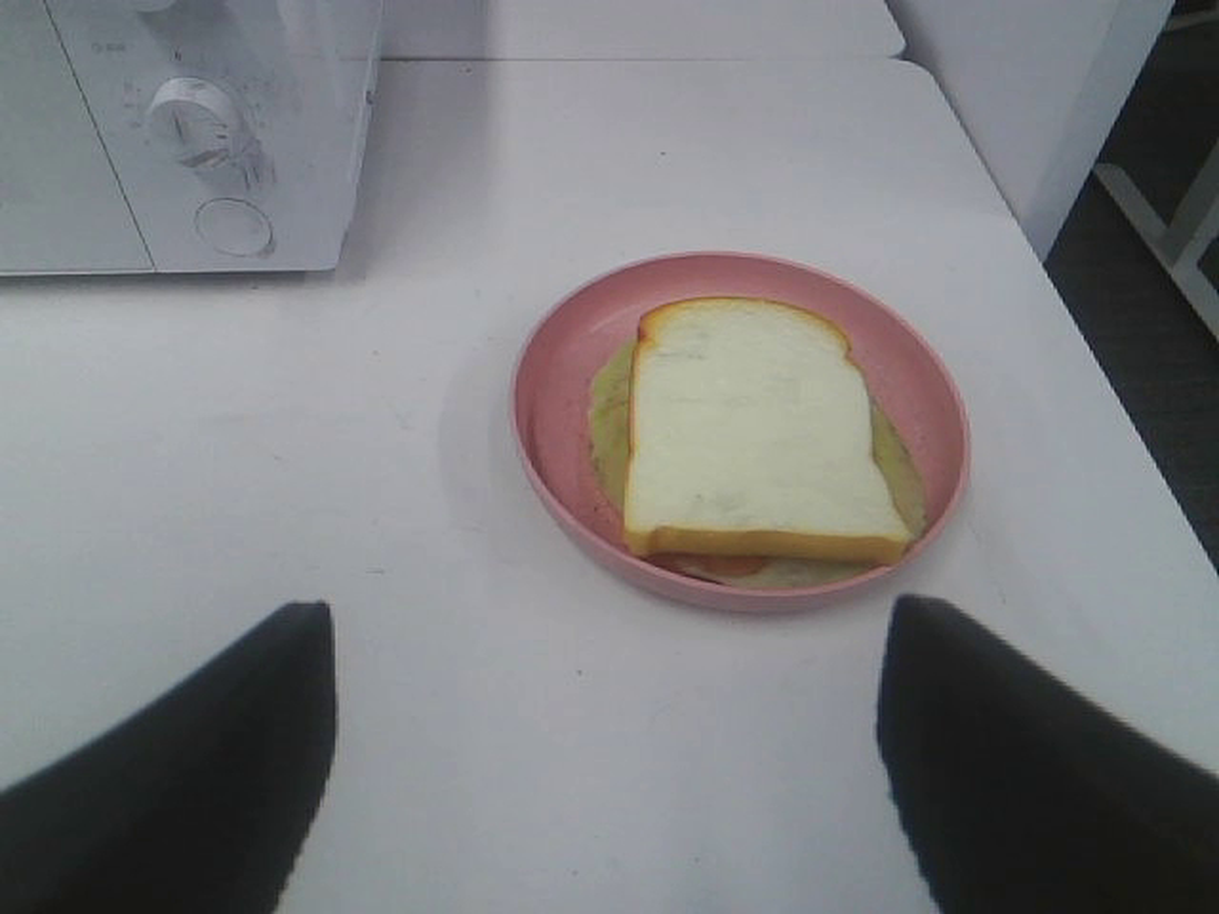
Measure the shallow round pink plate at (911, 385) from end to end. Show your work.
Real size ≈ 20.5 cm
Edges: (517, 432), (966, 432)
Size in the image = 966 - 517 = 449 px
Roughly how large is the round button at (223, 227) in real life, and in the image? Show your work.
Real size ≈ 3.6 cm
Edges: (197, 227), (271, 227)
Size in the image = 271 - 197 = 74 px
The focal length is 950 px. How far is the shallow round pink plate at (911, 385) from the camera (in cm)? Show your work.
Distance from the camera = focal length × real size / size in the image = 950 × 20.5 / 449 = 43.4 cm
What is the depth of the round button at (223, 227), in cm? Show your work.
Distance from the camera = focal length × real size / size in the image = 950 × 3.6 / 74 = 46.2 cm
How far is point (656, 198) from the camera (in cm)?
58.8
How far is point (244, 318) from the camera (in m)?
0.505
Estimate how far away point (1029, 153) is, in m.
0.575
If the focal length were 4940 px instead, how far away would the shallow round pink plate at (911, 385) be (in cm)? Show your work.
Distance from the camera = focal length × real size / size in the image = 4940 × 20.5 / 449 = 225.5 cm
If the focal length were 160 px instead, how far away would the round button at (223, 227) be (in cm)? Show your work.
Distance from the camera = focal length × real size / size in the image = 160 × 3.6 / 74 = 7.8 cm
